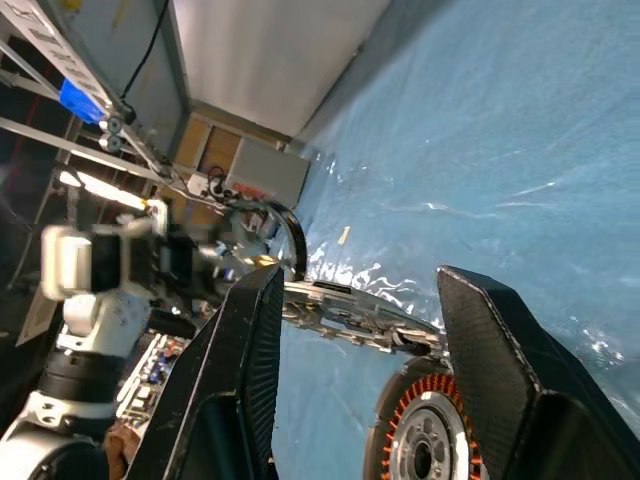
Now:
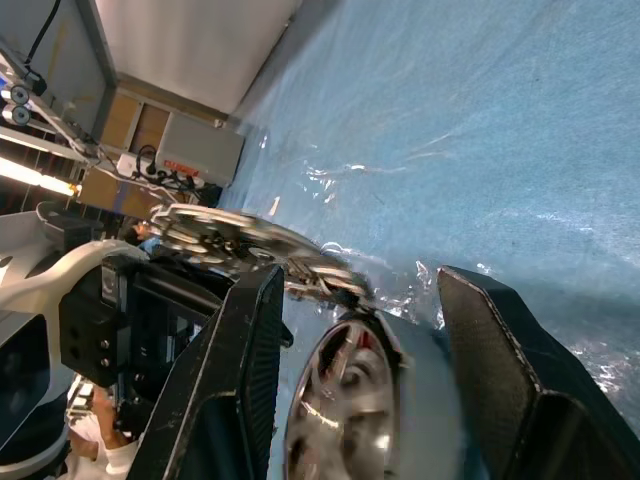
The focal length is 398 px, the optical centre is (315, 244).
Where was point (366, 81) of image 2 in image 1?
[447, 119]
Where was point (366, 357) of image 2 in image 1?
hidden
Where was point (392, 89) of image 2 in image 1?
[477, 131]
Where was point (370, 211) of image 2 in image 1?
[455, 255]
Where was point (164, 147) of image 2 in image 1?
[234, 171]
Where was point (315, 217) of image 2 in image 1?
[390, 253]
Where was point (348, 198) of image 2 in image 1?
[429, 238]
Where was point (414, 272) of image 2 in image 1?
hidden
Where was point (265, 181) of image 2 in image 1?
[333, 208]
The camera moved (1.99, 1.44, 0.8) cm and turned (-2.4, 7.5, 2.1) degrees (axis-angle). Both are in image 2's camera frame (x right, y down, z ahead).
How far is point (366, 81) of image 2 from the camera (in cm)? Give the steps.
In image 1: (447, 119)
Lens distortion: small
Without the rotation = (447, 119) rotated by (2.4, -7.5, -2.1) degrees = (388, 101)
Shift in x = 388 − 366 = 22 px
Pixels from centre = 388 − 315 = 73 px
Depth = (focal length × move right − pixels from centre × move ahead) ÷ shift = (398 × 1.99 − 73 × 0.8) ÷ 22 = (792.02 − 58.4) ÷ 22 = 733.62 ÷ 22 = 33.3 cm
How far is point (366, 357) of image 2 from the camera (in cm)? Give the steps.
In image 1: hidden, so can't triangulate
Estimated depth ≈ 13.4 cm
